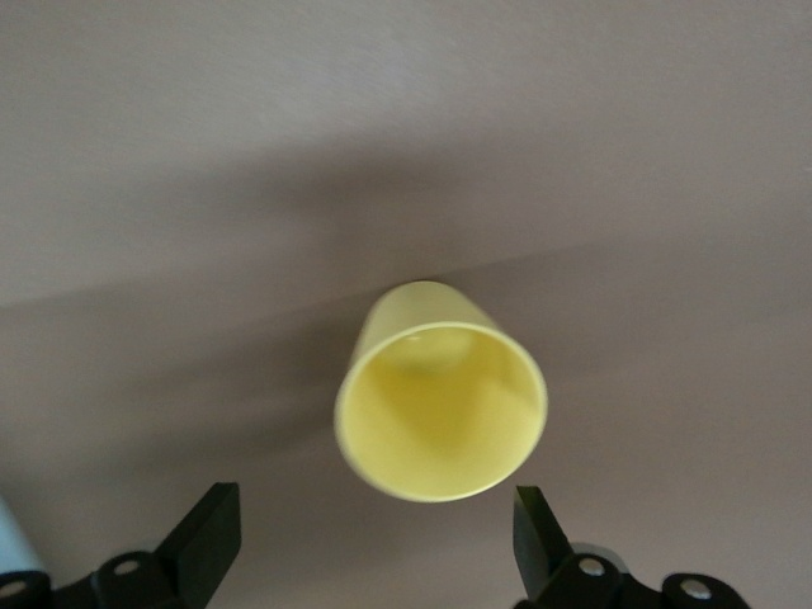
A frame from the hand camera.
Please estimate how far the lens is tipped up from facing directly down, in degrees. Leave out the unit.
20
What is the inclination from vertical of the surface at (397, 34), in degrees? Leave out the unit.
90
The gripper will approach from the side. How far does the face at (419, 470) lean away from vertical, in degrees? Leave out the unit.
11
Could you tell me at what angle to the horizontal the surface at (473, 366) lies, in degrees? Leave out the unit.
78
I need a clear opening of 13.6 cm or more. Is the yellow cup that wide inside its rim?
no
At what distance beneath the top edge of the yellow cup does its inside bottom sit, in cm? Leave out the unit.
7.9
